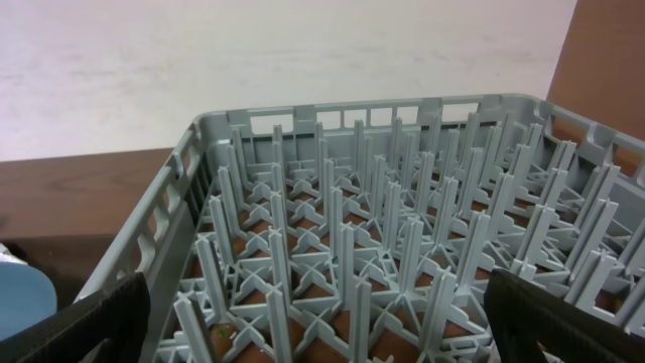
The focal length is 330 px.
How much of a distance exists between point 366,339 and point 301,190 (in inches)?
9.55

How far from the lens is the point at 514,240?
33.2cm

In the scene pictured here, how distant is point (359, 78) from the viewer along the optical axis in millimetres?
572

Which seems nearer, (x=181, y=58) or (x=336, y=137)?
(x=336, y=137)

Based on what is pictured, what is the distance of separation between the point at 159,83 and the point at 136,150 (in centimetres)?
13.7

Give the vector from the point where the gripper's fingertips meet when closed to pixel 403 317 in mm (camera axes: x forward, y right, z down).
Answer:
(174, 70, 78)

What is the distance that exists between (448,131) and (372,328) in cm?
30.0

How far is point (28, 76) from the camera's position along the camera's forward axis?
512 millimetres

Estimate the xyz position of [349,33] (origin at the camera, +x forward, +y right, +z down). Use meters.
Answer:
(0.536, 0.049, -0.240)

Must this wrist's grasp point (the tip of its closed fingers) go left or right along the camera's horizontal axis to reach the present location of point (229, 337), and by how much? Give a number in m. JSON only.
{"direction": "left", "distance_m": 0.072}

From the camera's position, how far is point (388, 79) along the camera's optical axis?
57.9 centimetres

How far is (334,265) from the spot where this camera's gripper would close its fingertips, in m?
0.222

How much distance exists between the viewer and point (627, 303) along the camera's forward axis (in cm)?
24.8

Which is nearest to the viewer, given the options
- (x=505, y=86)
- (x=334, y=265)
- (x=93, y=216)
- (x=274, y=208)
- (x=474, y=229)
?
(x=474, y=229)

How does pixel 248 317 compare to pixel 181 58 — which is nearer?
pixel 248 317

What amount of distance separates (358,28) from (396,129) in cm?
19.5

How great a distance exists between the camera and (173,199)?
12.89 inches

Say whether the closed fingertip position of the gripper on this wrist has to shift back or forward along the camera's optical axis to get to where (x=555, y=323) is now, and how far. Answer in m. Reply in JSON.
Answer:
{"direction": "back", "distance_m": 0.030}

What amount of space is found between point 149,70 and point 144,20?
73 mm

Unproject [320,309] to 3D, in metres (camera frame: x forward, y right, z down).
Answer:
(0.278, 0.001, 0.110)

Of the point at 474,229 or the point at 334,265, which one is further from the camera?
the point at 334,265

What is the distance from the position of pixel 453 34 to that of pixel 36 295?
0.642 metres

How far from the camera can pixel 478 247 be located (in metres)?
0.267

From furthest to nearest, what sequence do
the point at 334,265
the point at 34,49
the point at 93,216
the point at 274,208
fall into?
1. the point at 34,49
2. the point at 93,216
3. the point at 274,208
4. the point at 334,265

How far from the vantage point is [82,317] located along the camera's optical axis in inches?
2.56

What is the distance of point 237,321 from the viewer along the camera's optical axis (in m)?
0.264

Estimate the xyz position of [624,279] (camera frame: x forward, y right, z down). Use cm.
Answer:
(27.9, 26.3, 8.6)
